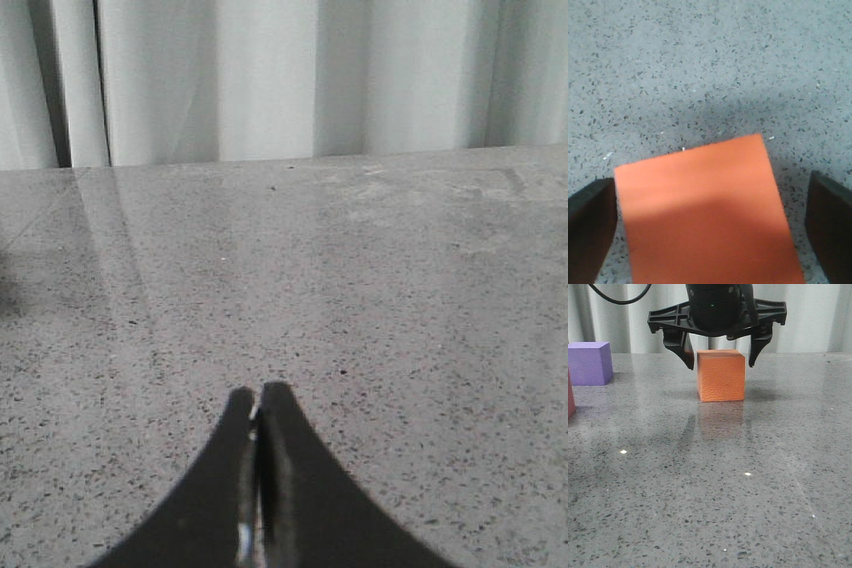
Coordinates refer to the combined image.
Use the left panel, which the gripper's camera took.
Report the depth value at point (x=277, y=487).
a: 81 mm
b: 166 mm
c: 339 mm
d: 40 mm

a

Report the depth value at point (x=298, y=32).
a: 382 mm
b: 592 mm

b

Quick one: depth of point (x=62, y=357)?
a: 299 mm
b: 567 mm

a

